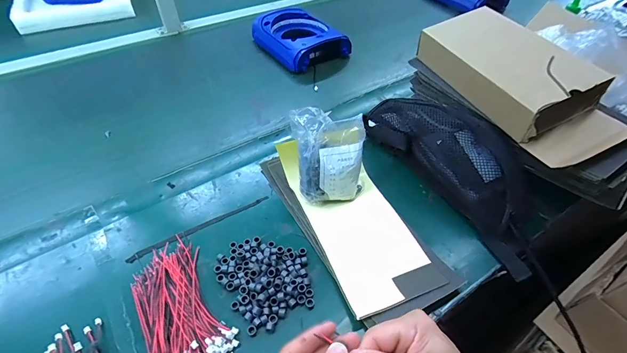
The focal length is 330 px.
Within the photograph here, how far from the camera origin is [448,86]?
0.515 meters

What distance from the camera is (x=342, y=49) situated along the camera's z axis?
0.777 m

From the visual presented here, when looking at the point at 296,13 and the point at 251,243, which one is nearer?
the point at 251,243

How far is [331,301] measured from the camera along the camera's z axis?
0.392 m

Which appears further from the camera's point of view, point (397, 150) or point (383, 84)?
point (383, 84)

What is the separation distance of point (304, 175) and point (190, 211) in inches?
6.82

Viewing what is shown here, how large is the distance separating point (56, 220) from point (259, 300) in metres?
0.323

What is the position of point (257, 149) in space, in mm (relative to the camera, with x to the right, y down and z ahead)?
(-97, -47, 565)

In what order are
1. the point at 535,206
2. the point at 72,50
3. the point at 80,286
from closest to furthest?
the point at 80,286
the point at 535,206
the point at 72,50

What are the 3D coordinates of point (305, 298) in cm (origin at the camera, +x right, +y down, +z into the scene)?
(-0.9, 14.3, 38.0)

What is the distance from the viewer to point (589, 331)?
1.625 feet

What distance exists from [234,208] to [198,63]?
51.1cm

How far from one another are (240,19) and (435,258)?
0.753m

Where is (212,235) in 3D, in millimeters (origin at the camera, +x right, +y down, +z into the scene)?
(-137, 81, 441)

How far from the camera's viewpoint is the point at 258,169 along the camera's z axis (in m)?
0.530

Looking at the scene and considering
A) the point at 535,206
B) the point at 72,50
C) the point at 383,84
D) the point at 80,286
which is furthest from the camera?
the point at 72,50

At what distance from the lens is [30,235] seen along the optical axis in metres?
0.442

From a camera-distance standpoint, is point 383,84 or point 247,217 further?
point 383,84

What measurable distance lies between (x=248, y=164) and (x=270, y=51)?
36.1 cm

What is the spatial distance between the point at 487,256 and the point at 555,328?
0.233 metres

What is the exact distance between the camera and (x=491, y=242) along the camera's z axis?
433mm

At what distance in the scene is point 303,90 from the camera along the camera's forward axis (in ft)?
2.322

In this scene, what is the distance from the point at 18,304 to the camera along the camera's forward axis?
37.7cm
